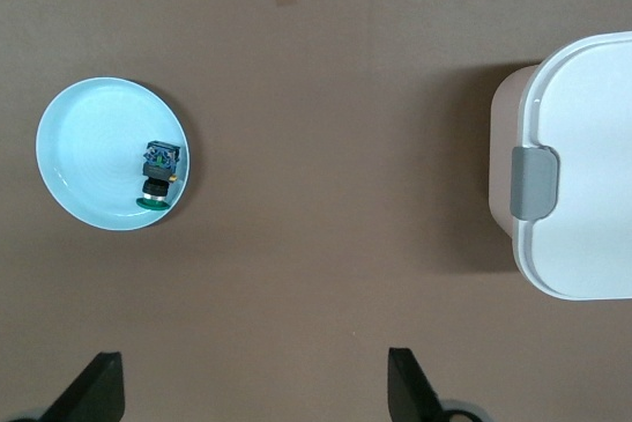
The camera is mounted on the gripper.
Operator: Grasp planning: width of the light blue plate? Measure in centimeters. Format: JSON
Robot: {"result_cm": 18.6}
